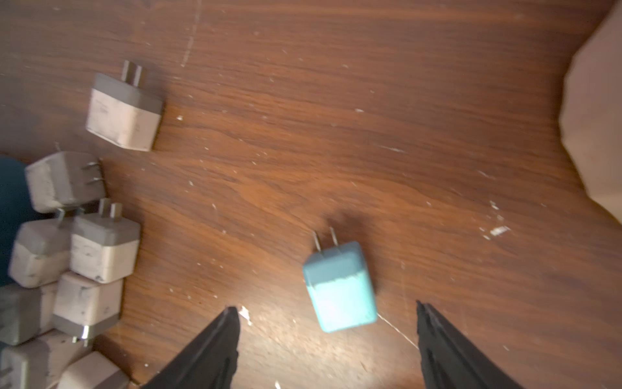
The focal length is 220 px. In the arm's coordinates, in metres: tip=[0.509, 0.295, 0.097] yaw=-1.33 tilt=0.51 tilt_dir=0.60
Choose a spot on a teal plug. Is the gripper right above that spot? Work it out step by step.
Teal plug: pixel (335, 272)
Where the gripper would land: (329, 283)
Error right in the picture ≈ 0.004 m
Error up in the picture ≈ 0.006 m
Picture right, in the arm's axes = (cos(yaw), sin(yaw)) = (cos(-1.33), sin(-1.33)) = (0.238, -0.971)
Picture up, in the arm's axes = (-sin(yaw), cos(yaw)) = (0.971, 0.238)
Move = error right × picture right + error up × picture up = 0.004 × (0.238, -0.971) + 0.006 × (0.971, 0.238) = (0.007, -0.002) m
Target = tip + move = (0.509, 0.295) + (0.007, -0.002) = (0.516, 0.293) m
Distance to move = √(0.007² + (-0.002)²) = 0.007 m
Lined up (within 0.02 m)? 0.007 < 0.02, so yes
